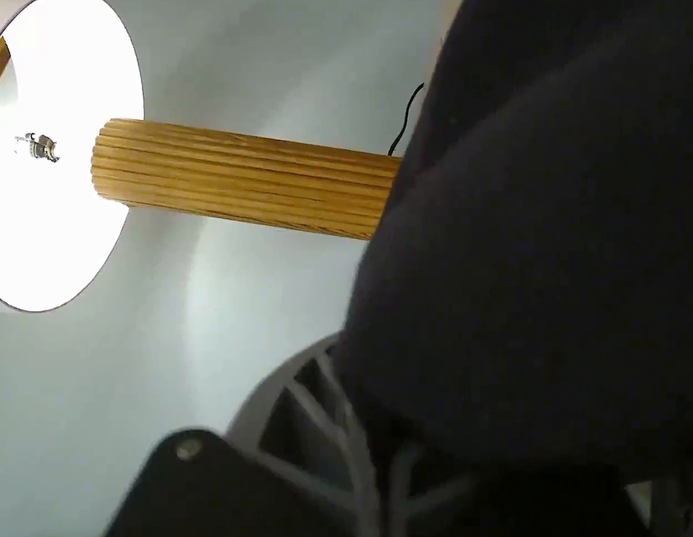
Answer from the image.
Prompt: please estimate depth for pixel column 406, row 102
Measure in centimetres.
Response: Looking through the camera, pixel column 406, row 102 is about 118.6 cm away.

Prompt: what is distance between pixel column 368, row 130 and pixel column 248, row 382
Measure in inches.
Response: Between pixel column 368, row 130 and pixel column 248, row 382, the distance is 22.8 in.

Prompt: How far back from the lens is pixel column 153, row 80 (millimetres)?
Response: The distance between the lens and pixel column 153, row 80 is 1201 mm.

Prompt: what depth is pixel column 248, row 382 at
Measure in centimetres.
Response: Measured from the camera, pixel column 248, row 382 is 102.1 cm away.

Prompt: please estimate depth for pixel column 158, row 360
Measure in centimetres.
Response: In camera coordinates, pixel column 158, row 360 has a depth of 102.7 cm.

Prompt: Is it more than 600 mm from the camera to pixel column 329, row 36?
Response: Yes.

